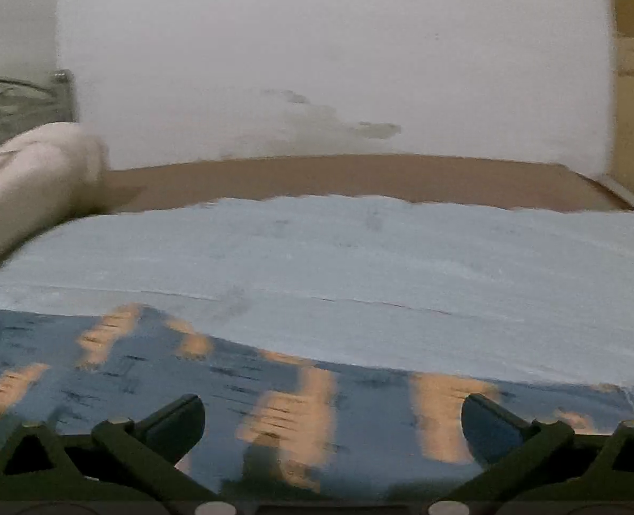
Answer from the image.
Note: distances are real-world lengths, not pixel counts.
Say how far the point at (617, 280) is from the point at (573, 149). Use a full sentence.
The point at (573, 149) lies at a distance from the point at (617, 280) of about 106.0 cm.
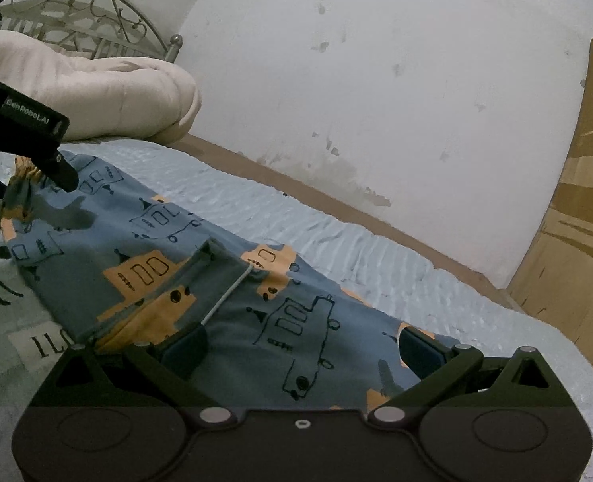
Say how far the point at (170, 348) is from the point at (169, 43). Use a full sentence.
The point at (169, 43) lies at a distance from the point at (170, 348) of about 204.7 cm.
